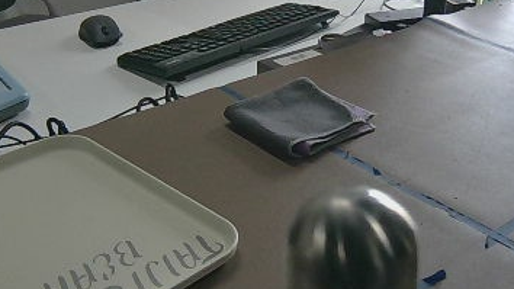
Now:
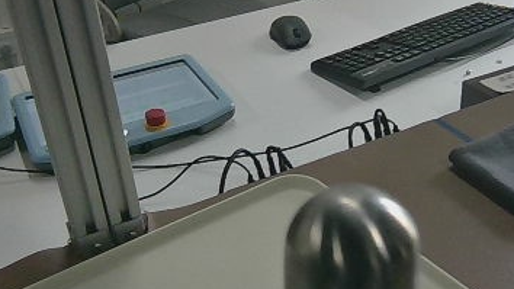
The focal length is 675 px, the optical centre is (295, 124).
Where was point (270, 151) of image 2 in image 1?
[52, 124]
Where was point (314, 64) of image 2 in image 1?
[120, 58]
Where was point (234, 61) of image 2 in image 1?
[37, 59]
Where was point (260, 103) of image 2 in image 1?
[59, 94]
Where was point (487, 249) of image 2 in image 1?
[247, 186]
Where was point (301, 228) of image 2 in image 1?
on the gripper
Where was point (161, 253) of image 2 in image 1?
out of view
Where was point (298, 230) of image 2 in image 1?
on the gripper
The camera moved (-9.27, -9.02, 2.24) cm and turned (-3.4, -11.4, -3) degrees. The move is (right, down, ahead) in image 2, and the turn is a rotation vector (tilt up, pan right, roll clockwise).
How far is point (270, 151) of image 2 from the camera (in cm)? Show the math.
Match in image 1: (52, 124)
Lens distortion: small
Corrected for the turn = (52, 124) rotated by (3.4, 11.4, 3) degrees = (196, 76)
Parallax in y = 76 - 151 = -75 px
Pixels from centre = 76 - 124 = -48 px
Depth = (focal length * move down - pixels from centre * move ahead) / parallax = (675 * (-9.02) - (-48) * 2.24) / (-75) = (-6088.5 - (-107.52)) / (-75) = -5980.98 / (-75) = 79.7 cm
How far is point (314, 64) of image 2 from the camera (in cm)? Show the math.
Match in image 1: (120, 58)
Lens distortion: small
Corrected for the turn = (120, 58) rotated by (3.4, 11.4, 3) degrees = (262, 14)
Parallax in x = 262 - 314 = -52 px
Pixels from centre = 262 - 295 = -33 px
Depth = (focal length * move right - pixels from centre * move ahead) / parallax = (675 * (-9.27) - (-33) * 2.24) / (-52) = (-6257.25 - (-73.92)) / (-52) = -6183.33 / (-52) = 118.9 cm
